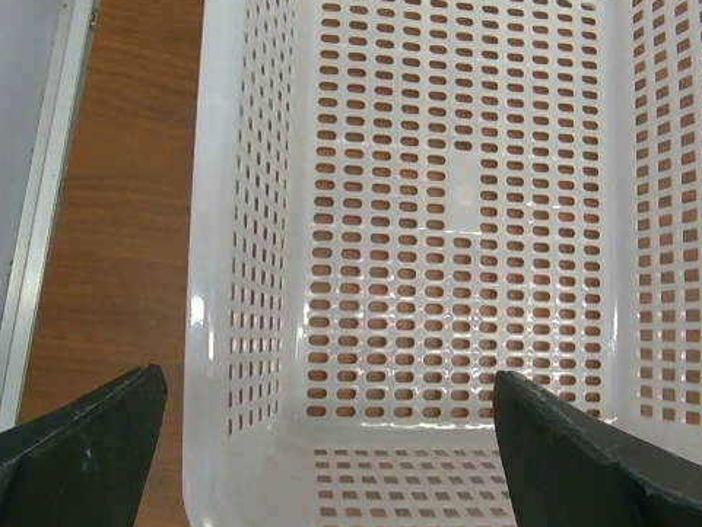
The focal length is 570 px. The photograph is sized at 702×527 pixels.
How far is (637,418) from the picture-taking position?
1.016ft

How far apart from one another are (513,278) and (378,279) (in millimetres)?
80

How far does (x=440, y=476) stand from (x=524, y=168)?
0.597 ft

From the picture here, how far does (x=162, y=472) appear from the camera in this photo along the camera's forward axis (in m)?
0.293

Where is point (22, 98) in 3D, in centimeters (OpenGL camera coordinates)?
(-17.5, 8.8, -30.6)

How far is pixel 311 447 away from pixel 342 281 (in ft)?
0.294

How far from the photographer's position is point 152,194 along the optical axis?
0.312 meters

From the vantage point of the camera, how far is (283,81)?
0.976 feet

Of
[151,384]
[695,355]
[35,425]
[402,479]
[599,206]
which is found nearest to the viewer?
[35,425]

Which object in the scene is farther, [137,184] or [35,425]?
[137,184]

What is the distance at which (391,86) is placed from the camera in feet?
1.090

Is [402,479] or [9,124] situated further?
[9,124]

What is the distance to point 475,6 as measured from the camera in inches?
13.56

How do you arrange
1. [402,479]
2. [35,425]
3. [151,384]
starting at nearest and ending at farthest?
[35,425] < [151,384] < [402,479]

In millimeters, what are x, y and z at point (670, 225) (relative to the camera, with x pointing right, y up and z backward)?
(174, 21, -306)

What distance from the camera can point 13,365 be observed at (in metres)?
0.292

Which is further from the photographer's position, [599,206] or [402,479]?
[599,206]

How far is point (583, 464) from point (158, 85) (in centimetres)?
30.2

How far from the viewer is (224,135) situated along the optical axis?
8.46 inches

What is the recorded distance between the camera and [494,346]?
319 mm

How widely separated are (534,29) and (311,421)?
268 millimetres

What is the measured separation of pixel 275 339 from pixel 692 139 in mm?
243

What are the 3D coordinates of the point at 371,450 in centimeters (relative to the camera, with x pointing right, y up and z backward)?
(1.1, -9.7, -29.0)
